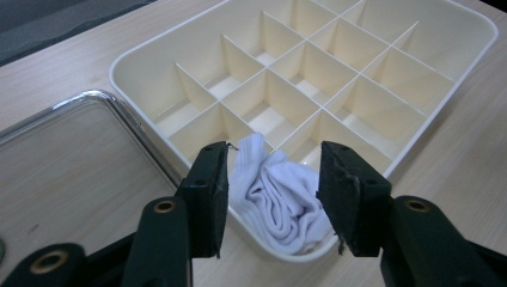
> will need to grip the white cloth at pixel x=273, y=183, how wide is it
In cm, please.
Around 5.0 cm
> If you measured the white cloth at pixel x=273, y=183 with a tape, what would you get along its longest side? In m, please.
Around 0.072 m
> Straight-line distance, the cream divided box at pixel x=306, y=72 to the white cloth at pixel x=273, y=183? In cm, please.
Around 16.4 cm
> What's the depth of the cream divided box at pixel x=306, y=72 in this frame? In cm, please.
Around 27.8 cm
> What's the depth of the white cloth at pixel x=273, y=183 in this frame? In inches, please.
Around 6.2 in
